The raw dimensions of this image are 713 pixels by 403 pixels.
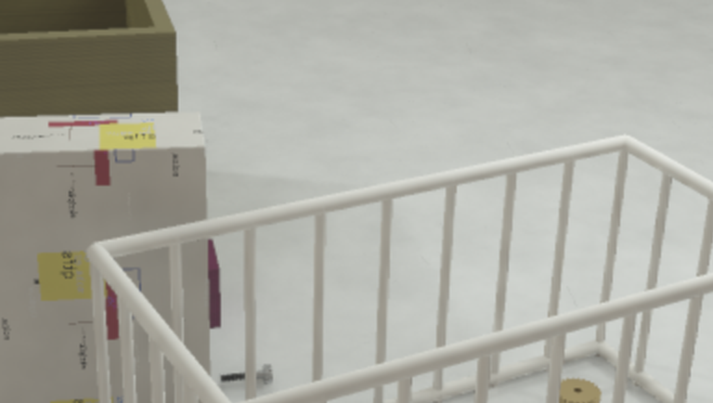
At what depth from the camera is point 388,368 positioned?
678mm

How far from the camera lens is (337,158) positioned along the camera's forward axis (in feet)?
4.47

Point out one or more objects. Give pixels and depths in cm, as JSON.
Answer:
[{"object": "box", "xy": [41, 272], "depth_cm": 84.1}]

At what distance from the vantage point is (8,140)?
2.696 feet

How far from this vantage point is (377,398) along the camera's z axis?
941mm

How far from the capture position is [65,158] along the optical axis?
812mm
